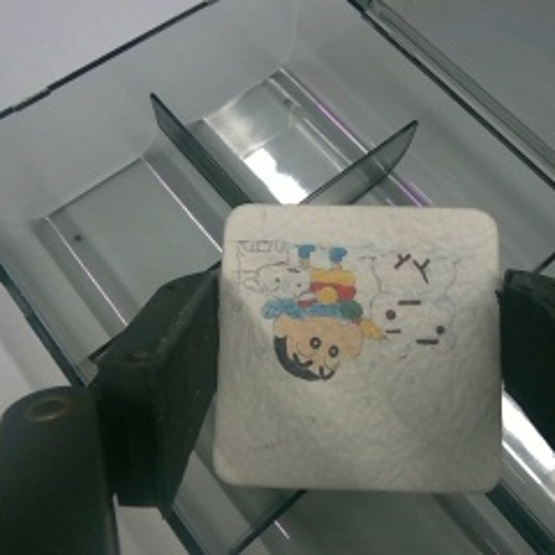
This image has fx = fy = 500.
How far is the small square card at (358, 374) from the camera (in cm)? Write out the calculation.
Physical size ~ 5.3 cm
Opposite edges: (356, 489), (363, 207)
Apparent size = sqrt((363 - 356)**2 + (489 - 207)**2) = 282 px
Depth = focal length * physical size / apparent size = 500 * 5.3 / 282 = 9.4 cm
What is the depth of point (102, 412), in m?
0.067
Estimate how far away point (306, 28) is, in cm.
20.3
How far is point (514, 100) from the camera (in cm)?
19.6
